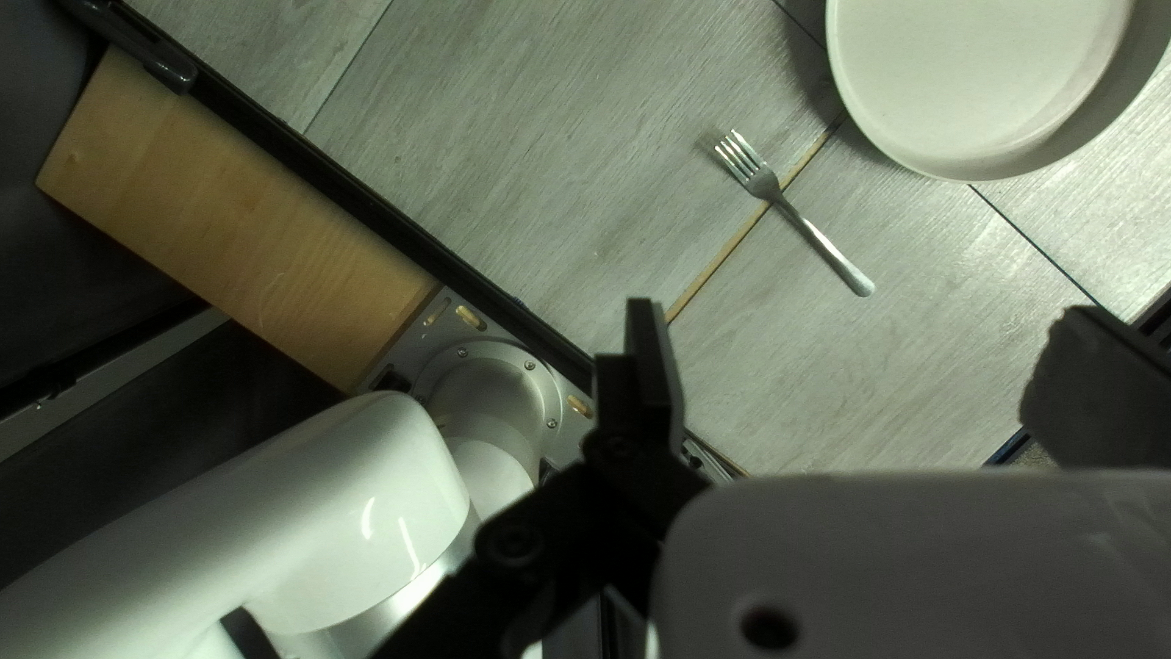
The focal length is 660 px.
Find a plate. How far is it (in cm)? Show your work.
Pixel: (970, 83)
Endpoints: (838, 91), (1140, 91)
Size in the image = 1140 - 838 = 302 px
Real size: about 21.8 cm
Distance = focal length * real size / size in the image = 660 * 21.8 / 302 = 47.6 cm
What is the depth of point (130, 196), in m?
0.510
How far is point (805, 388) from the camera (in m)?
0.565
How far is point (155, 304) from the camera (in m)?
0.738
